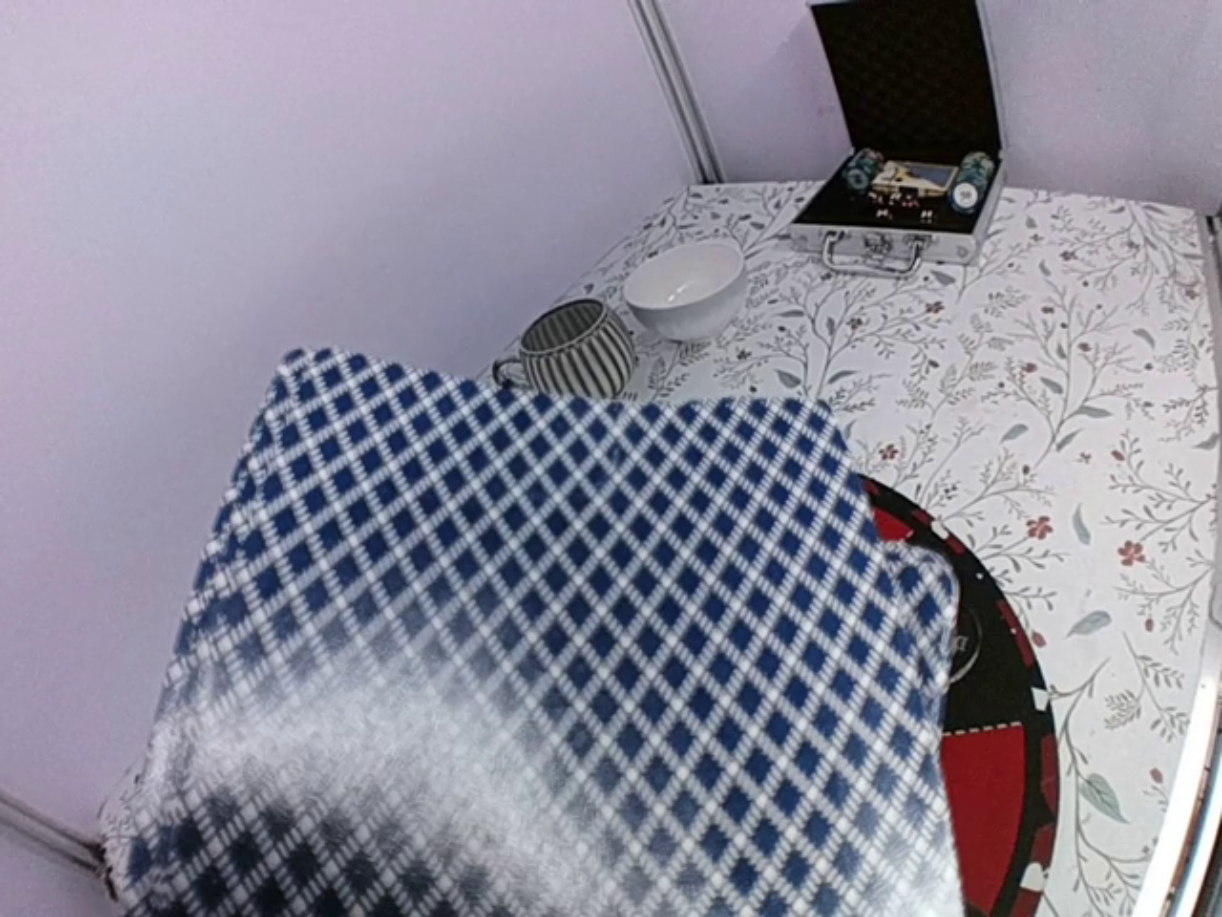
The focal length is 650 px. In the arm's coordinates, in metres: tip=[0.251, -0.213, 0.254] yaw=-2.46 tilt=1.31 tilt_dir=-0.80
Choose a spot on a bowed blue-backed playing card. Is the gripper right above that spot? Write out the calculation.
Bowed blue-backed playing card: at (524, 654)
Going straight down, the gripper lands at: (607, 779)
Error right in the image: about 0.012 m (as if seen from straight overhead; perspective puts the point's pixel left of the landing spot)
Error up in the image: about -0.009 m (as if seen from straight overhead; perspective puts the point's pixel above the landing spot)
Image right, in the arm's axes = (cos(yaw), sin(yaw)) = (cos(-2.46), sin(-2.46)) = (-0.777, -0.630)
Image up, in the arm's axes = (-sin(yaw), cos(yaw)) = (0.630, -0.777)
Move = error right * image right + error up * image up = 0.012 * (-0.777, -0.630) + (-0.009) * (0.630, -0.777) = (-0.015, -0.001) m
Target = tip + move = (0.251, -0.213) + (-0.015, -0.001) = (0.236, -0.214) m
Length of the move = sqrt((-0.015)^2 + (-0.001)^2) = 0.015 m
Lined up (within 0.02 m)? 0.015 < 0.02, so yes
